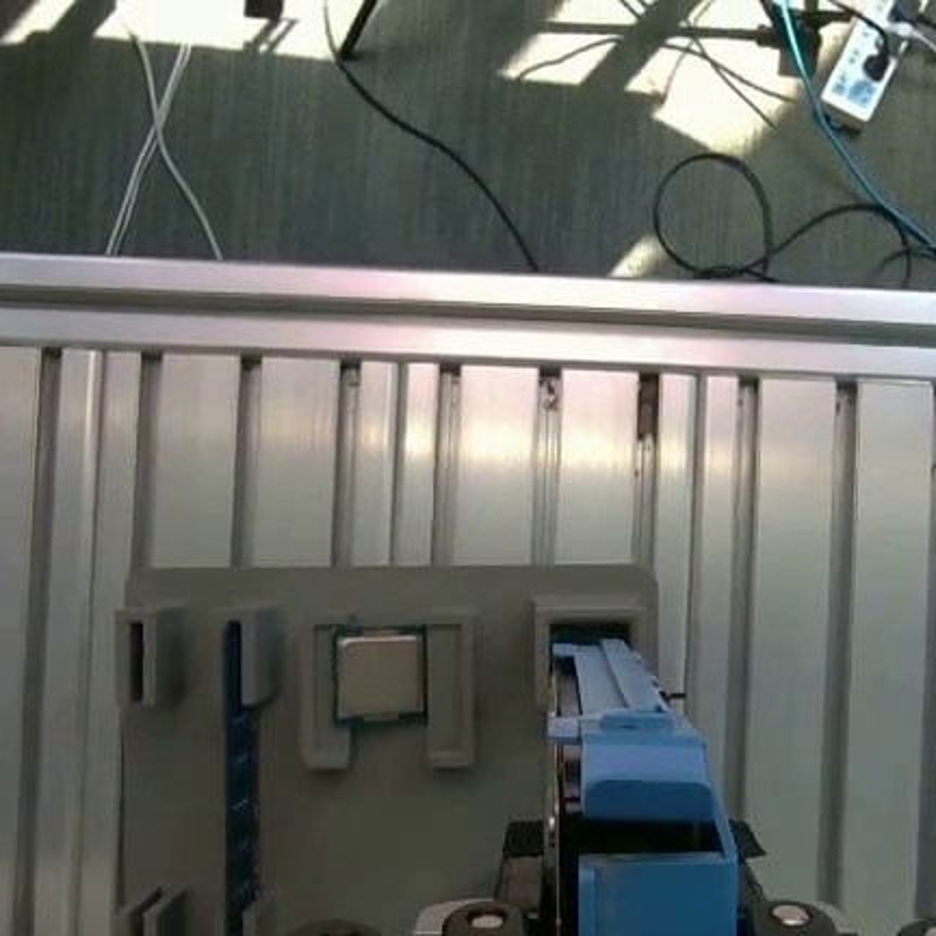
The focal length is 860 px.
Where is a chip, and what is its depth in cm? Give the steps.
Location: (382, 674)
Endpoints: (380, 631), (380, 720)
Apparent span = 720 - 631 = 89 px
True span ≈ 3.4 cm
Depth = focal length × true span / apparent span = 860 × 3.4 / 89 = 32.9 cm
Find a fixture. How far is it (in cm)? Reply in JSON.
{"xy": [185, 759], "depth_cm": 33.0}
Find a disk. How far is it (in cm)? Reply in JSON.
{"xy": [638, 848], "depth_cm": 12.3}
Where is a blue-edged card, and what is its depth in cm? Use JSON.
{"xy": [241, 759], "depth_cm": 31.6}
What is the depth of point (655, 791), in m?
0.124
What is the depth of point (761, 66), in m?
1.197
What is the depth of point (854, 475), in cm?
34.6
